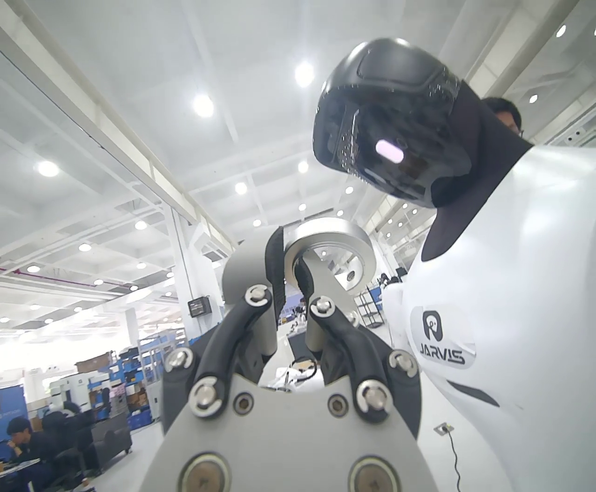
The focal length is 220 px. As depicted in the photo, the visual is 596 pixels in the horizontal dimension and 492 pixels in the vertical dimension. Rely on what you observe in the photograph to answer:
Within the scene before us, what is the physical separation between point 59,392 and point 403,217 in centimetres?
956.8

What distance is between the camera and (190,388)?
0.068 m

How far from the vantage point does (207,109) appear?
4.082 metres

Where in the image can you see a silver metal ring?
[344, 237]

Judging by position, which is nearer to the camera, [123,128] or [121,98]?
[121,98]

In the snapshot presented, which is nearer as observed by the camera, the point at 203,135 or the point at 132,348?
the point at 203,135

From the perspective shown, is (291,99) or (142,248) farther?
(142,248)

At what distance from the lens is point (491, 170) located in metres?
0.235

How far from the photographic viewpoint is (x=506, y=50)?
13.216 feet

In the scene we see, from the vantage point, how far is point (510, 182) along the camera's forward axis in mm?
208

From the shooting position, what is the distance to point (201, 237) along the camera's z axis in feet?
20.024

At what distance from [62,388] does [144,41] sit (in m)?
5.077

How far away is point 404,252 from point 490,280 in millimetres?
8833

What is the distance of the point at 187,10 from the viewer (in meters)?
2.758

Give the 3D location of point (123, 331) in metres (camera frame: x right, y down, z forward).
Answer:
(-5.162, 2.524, 6.627)

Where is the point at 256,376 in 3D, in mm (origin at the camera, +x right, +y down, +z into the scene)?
(-14, 50, 87)

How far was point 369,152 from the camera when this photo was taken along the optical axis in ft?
0.948

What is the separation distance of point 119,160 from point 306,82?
144.64 inches
